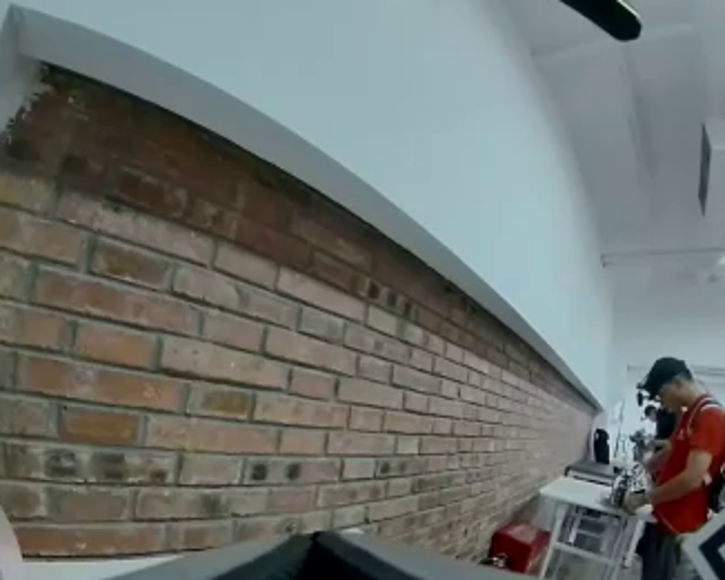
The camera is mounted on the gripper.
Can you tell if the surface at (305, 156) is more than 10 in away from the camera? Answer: yes
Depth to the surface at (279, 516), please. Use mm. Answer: It's about 521 mm away.
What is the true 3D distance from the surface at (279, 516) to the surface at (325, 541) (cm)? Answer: Roughly 57.6 cm.
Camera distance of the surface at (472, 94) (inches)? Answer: It's about 36.0 in away.
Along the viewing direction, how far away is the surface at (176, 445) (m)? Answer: Looks like 0.414 m.
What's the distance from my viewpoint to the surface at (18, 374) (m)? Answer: 0.280 m.
